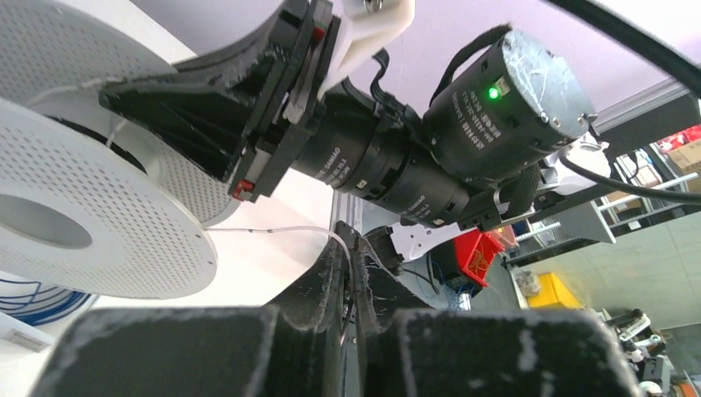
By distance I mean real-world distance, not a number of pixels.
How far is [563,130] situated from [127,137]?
0.230m

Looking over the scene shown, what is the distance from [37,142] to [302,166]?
0.364 feet

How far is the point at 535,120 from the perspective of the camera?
0.143 metres

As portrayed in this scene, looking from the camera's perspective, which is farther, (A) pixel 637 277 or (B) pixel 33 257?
(A) pixel 637 277

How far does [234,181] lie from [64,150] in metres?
0.076

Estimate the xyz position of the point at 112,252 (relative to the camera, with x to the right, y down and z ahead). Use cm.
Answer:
(-14.2, 3.1, 20.9)

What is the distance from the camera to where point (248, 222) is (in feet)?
1.838

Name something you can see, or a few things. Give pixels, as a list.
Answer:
- cable [272, 229]

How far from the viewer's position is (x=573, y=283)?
421.5cm

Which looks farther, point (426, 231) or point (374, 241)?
point (374, 241)

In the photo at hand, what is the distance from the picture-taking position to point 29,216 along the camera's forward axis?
0.200m

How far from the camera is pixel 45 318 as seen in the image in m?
0.326

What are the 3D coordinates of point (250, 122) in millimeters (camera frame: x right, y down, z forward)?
(-50, -37, 172)

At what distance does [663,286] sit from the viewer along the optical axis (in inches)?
148.99

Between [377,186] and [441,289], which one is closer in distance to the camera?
[377,186]

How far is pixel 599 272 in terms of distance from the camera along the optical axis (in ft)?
13.229

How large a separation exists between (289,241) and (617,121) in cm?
68.6

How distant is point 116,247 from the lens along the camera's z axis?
204 mm
